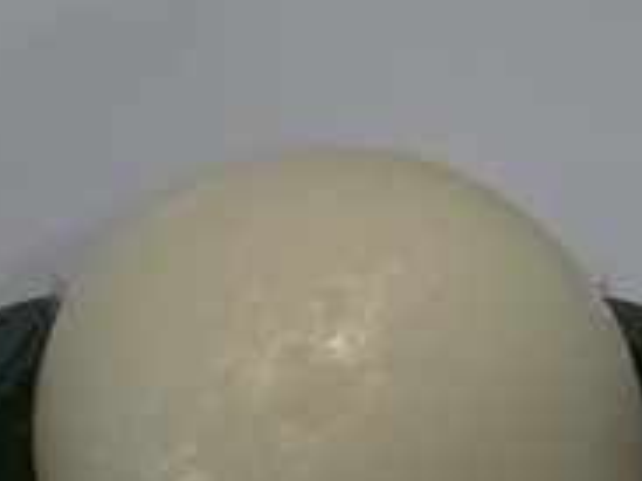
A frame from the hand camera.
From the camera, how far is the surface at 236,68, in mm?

147 mm

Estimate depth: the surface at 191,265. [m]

0.076 m

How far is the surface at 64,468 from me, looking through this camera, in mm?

71 mm

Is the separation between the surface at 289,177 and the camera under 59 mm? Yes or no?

no

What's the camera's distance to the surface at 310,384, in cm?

7.0 cm

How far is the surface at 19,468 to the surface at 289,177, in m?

0.042 m

